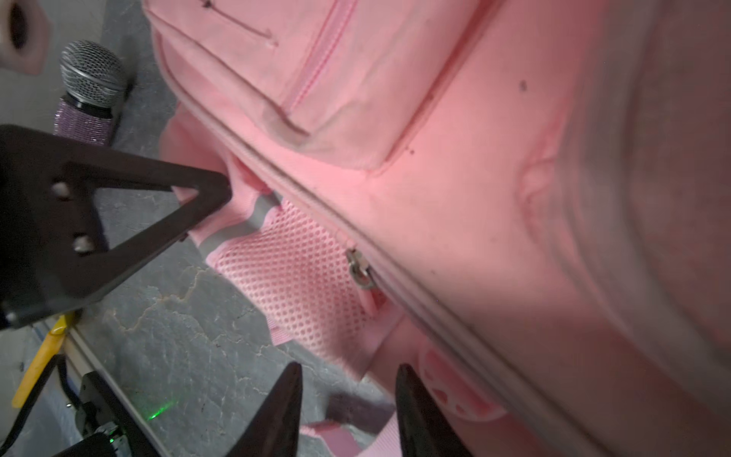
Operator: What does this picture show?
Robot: It shows a close view of a pink zippered bag on a grey surface, with a microphone and some black parts nearby and dark gripper fingers at the bottom.
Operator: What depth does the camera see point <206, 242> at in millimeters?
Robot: 133
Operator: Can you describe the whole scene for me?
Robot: A large pink fabric bag with zippers, piping and a mesh section fills much of the view, resting over a worn grey surface. A microphone with a silver mesh head lies at the upper left, near a black frame-like part with an opening in it. Two dark gripper fingers poke in from the bottom edge, and a yellow item and a black cable sit in the lower left corner.
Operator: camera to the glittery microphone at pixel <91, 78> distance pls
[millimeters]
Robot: 249
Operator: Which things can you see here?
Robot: I can see a pink bag, a microphone, a black frame-like part, a yellow object, a black cable and two dark gripper fingers.
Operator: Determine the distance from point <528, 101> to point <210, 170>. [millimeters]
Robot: 146
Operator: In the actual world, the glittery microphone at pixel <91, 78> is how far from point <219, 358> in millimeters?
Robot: 280
